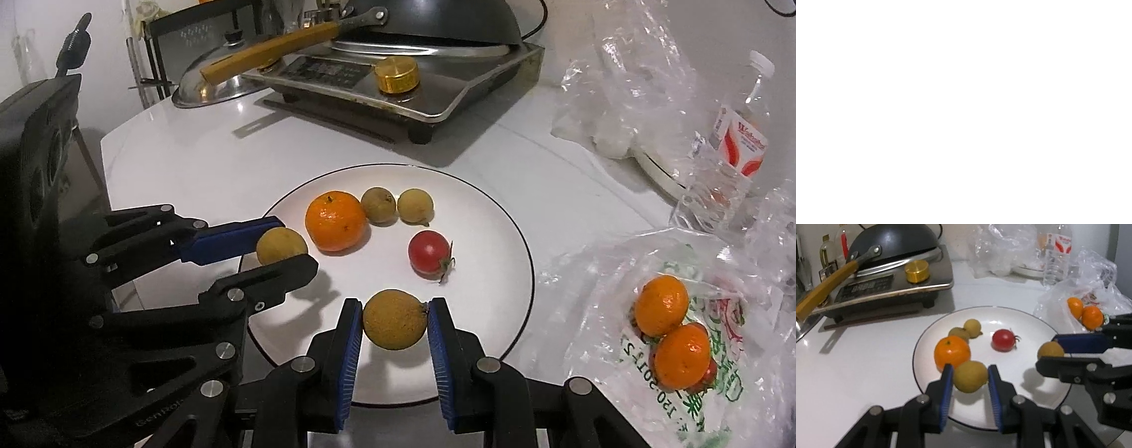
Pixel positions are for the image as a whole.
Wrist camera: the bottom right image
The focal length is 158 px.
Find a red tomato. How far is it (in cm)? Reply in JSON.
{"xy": [1003, 340], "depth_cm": 18.3}
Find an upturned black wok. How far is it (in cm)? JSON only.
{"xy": [893, 240], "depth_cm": 30.0}
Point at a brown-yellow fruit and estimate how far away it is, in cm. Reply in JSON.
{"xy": [970, 376], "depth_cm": 10.5}
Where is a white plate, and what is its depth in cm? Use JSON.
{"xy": [1025, 321], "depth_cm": 21.7}
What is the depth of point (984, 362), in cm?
18.3
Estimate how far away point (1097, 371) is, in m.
0.068
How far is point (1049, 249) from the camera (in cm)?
32.5
